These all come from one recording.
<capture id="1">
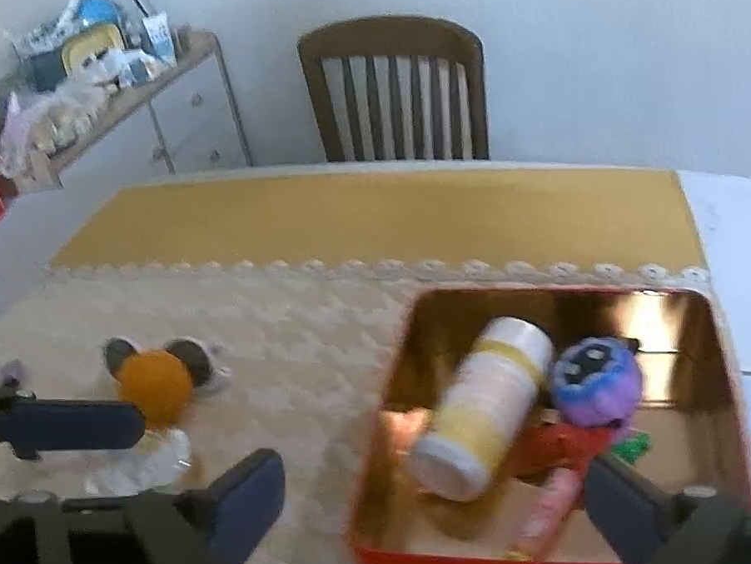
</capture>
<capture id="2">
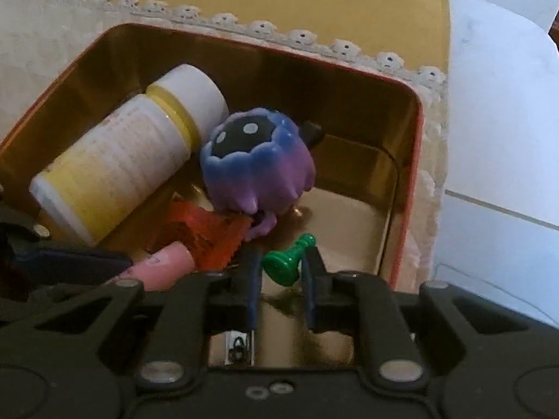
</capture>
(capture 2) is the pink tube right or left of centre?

left

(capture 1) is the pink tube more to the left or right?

right

